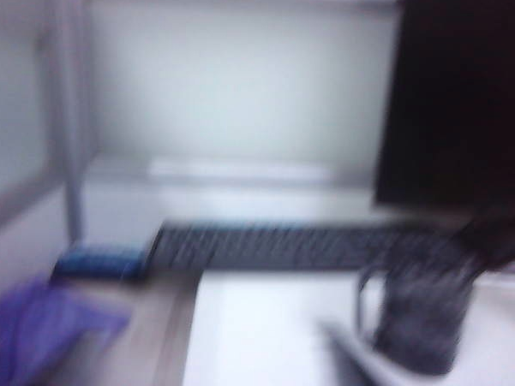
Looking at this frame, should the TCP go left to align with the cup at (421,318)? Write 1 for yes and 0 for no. 0
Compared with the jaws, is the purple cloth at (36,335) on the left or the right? left
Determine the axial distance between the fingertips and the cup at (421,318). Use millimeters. 173 millimeters
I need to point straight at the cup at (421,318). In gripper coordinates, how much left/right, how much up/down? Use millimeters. 156 millimeters right, 187 millimeters down
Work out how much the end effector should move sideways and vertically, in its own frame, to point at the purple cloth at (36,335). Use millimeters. 217 millimeters left, 264 millimeters down
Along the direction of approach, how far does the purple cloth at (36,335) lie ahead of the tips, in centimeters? 22 centimeters
